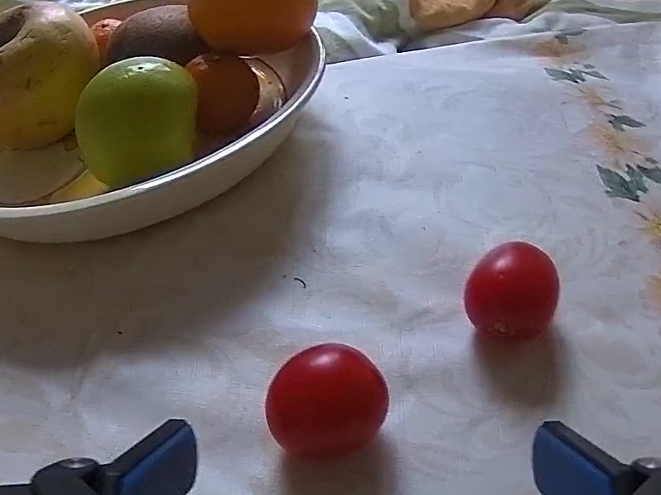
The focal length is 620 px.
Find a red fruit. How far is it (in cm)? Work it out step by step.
Pixel: (510, 299)
Edges: (511, 242), (511, 338)
Span in pixels = 338 - 242 = 96 px
Actual span ≈ 3.0 cm
Depth = focal length * actual span / span in pixels = 620 * 3.0 / 96 = 19.4 cm
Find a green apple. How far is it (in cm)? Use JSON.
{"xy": [137, 108], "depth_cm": 20.5}
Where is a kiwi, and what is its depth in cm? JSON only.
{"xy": [151, 33], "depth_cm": 25.8}
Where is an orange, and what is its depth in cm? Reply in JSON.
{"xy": [248, 0], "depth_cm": 23.7}
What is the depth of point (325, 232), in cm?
22.6
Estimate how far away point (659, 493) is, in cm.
8.0
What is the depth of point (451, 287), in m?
0.207
